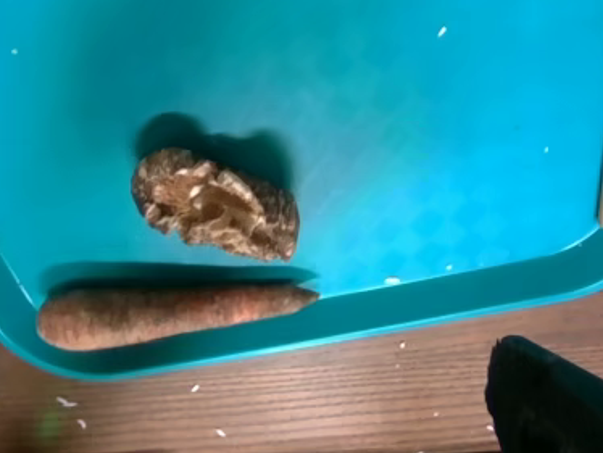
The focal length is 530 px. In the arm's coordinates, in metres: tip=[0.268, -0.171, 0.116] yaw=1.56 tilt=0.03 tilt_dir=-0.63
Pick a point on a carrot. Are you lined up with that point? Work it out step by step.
Carrot: at (94, 320)
Going straight down, the gripper lands at: (244, 112)
Error right in the image: about -0.063 m
Error up in the image: about -0.091 m
Image right, in the arm's axes = (cos(yaw), sin(yaw)) = (cos(1.56), sin(1.56)) = (0.011, 1.000)
Image up, in the arm's axes = (-sin(yaw), cos(yaw)) = (-1.000, 0.011)
Move = error right * image right + error up * image up = -0.063 * (0.011, 1.000) + (-0.091) * (-1.000, 0.011) = (0.090, -0.064) m
Goal = tip + move = (0.268, -0.171) + (0.090, -0.064) = (0.358, -0.235) m
Distance to move = sqrt(0.090^2 + (-0.064)^2) = 0.110 m
Lined up (within 0.02 m)? 0.110 >= 0.02, so no
